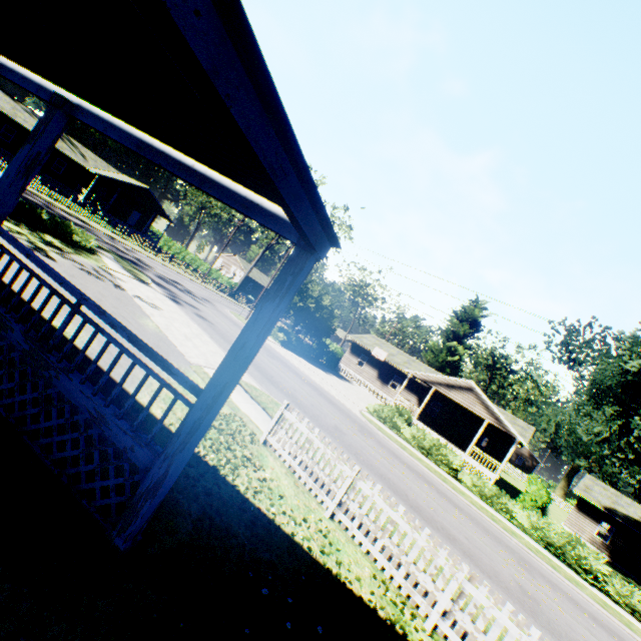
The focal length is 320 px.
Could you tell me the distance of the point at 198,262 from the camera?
51.1 meters

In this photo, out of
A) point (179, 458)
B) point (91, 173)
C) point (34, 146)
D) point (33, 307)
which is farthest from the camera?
point (91, 173)

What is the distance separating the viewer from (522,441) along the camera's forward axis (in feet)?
81.8

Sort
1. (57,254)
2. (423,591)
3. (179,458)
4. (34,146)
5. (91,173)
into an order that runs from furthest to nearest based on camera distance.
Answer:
(91,173) → (57,254) → (423,591) → (34,146) → (179,458)

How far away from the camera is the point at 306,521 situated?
6.39 metres

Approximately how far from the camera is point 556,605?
1043cm

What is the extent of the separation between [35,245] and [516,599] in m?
20.5

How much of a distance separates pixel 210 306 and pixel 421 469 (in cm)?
1939

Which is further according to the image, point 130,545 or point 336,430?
point 336,430

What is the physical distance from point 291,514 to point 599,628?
41.9ft

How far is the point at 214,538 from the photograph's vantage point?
184 inches

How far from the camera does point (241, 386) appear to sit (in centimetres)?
1166

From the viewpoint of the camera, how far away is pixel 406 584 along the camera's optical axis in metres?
5.99

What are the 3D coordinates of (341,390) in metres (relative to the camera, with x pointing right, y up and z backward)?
(1.72, -5.84, -26.89)

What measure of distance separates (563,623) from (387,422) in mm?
13726

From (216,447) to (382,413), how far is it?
18.2 metres

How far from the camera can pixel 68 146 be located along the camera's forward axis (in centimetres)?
4034

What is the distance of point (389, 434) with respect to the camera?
20.5 metres

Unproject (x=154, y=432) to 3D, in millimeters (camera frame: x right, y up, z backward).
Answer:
(-2023, -1363, -3912)

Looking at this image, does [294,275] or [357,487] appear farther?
[357,487]

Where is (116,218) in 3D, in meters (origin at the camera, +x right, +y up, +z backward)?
(-26.49, 13.21, -41.66)

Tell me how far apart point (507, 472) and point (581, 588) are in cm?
4930
